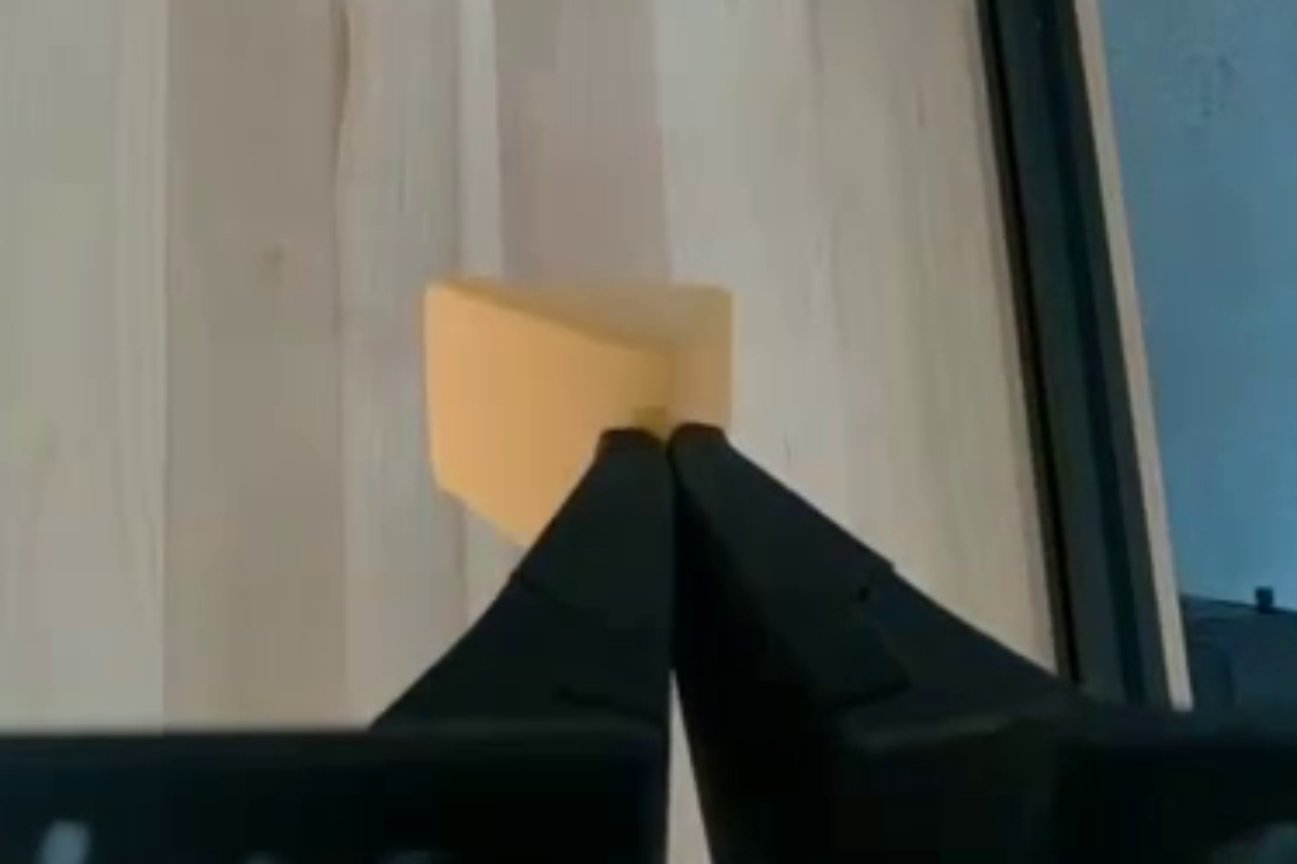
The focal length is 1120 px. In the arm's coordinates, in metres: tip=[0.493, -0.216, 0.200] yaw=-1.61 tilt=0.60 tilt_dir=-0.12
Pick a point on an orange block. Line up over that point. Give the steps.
Orange block: at (563, 362)
Where the gripper would land: (548, 547)
Error right in the image ≈ -0.007 m
Error up in the image ≈ 0.018 m
Image right, in the arm's axes = (cos(yaw), sin(yaw)) = (cos(-1.61), sin(-1.61)) = (-0.039, -0.999)
Image up, in the arm's axes = (-sin(yaw), cos(yaw)) = (0.999, -0.039)
Move = error right × image right + error up × image up = -0.007 × (-0.039, -0.999) + 0.018 × (0.999, -0.039) = (0.018, 0.006) m
Target = tip + move = (0.493, -0.216) + (0.018, 0.006) = (0.511, -0.210) m
Distance to move = √(0.018² + 0.006²) = 0.019 m
Lined up to begin with (within 0.02 m)? 0.019 < 0.02, so yes
